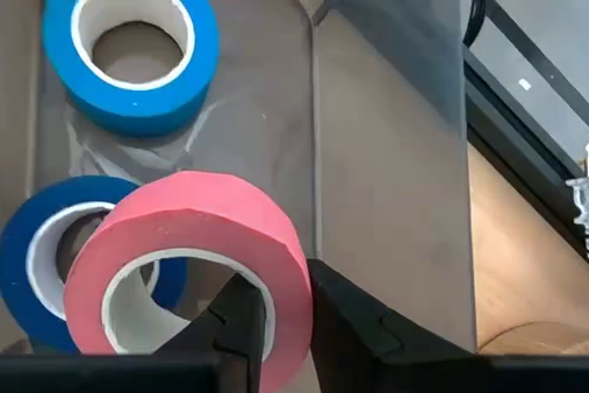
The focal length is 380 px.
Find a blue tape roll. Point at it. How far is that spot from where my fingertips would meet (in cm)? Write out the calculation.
Where the fingertips would meet: at (282, 276), depth ≈ 10.9 cm
Blue tape roll: at (139, 109), depth ≈ 13.3 cm
Forward = object depth - fingertip depth = 13.3 - 10.9 = 2.4 cm
Right of the fingertips ≈ -4.8 cm
Down from the fingertips ≈ -5.5 cm
Total distance = √(forward² + right² + down²) = √(2.4² + (-4.8)² + (-5.5)²) = 7.7 cm
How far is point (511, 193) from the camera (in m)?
0.201
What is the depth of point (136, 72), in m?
0.161
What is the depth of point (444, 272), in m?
0.185
